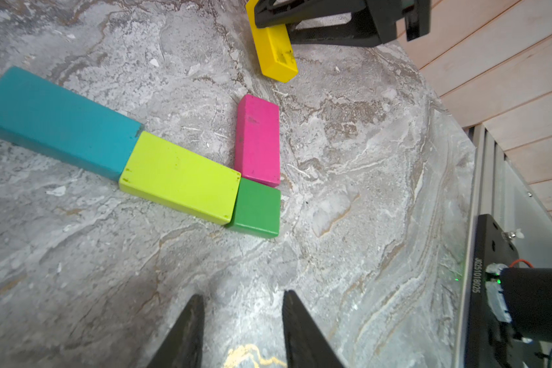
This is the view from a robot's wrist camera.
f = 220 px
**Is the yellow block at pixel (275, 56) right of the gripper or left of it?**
right

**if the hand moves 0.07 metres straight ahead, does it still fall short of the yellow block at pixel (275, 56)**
Yes.

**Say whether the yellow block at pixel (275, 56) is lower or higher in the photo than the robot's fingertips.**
Higher.

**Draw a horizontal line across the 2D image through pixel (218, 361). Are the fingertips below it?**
No.

